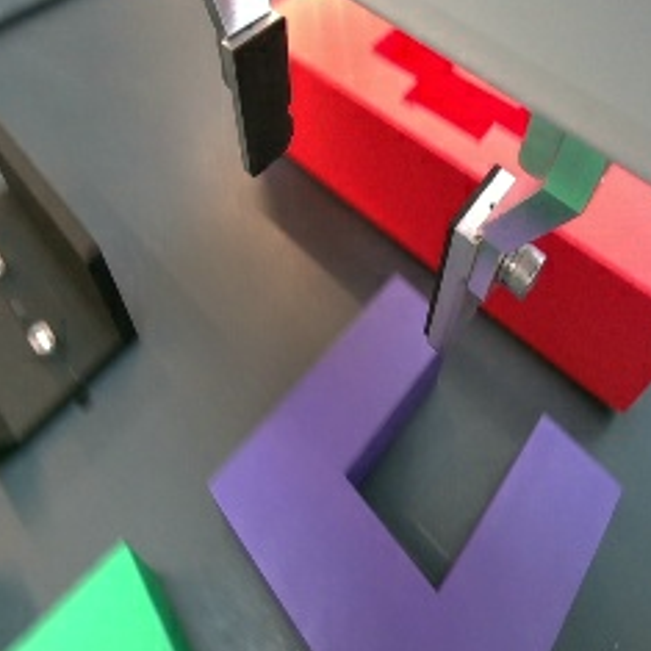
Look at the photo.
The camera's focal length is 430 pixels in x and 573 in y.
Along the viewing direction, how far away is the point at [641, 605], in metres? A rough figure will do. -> about 0.16 m
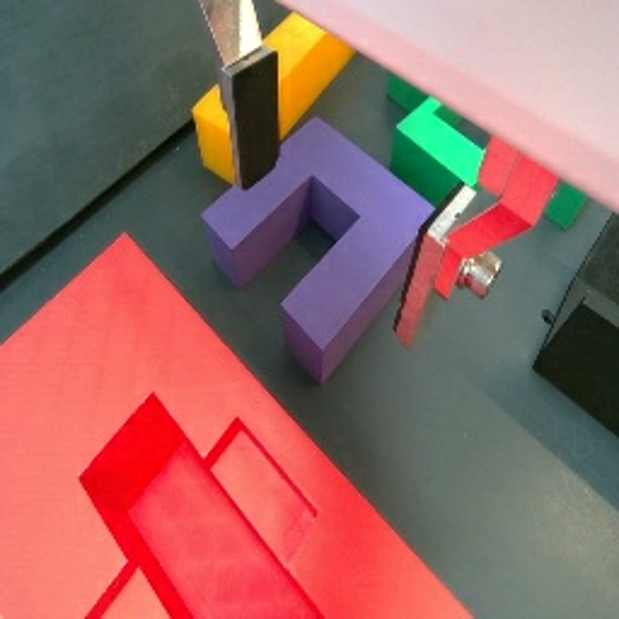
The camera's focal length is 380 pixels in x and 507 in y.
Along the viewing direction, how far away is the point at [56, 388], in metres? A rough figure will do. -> about 0.15 m
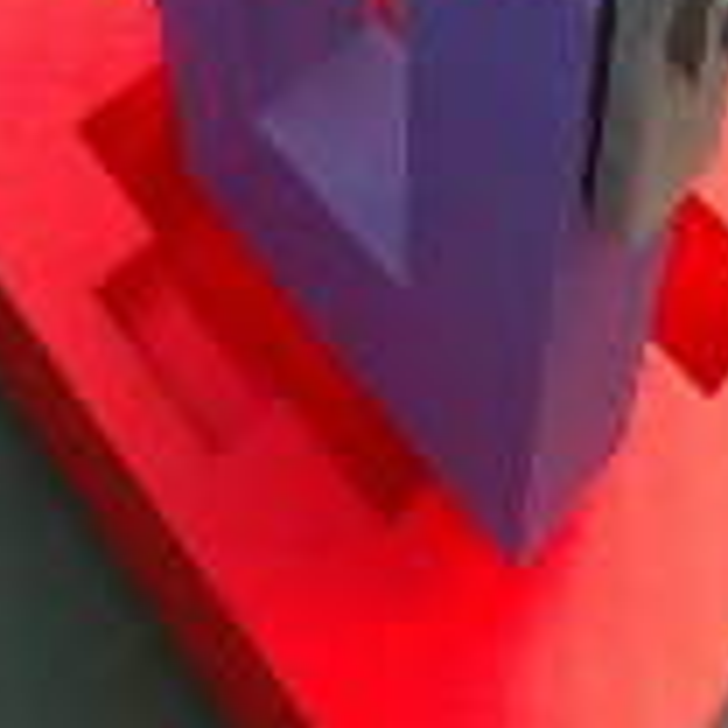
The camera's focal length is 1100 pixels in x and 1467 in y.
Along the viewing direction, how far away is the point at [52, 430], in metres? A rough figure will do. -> about 0.26 m
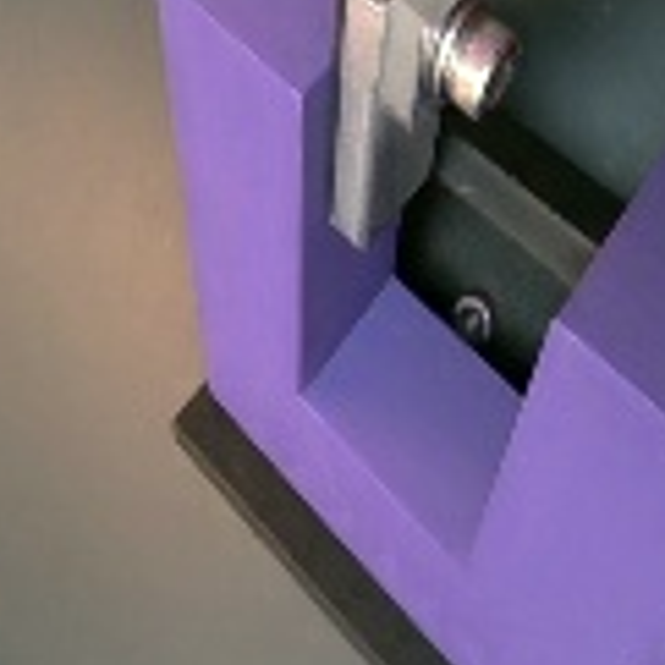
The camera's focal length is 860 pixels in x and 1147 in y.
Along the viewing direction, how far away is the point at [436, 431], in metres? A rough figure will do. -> about 0.17 m
